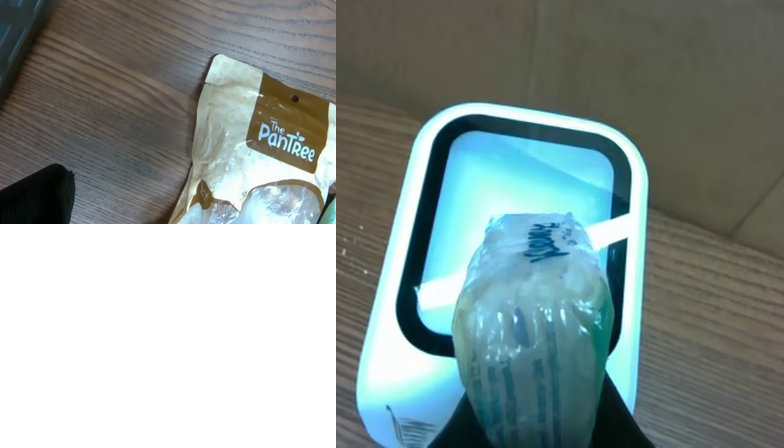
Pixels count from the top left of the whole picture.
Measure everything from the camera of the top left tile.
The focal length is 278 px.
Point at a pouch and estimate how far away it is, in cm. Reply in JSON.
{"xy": [286, 134], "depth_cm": 21.8}
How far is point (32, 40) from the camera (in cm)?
22.0
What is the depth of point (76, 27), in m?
0.223
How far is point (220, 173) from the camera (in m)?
0.208
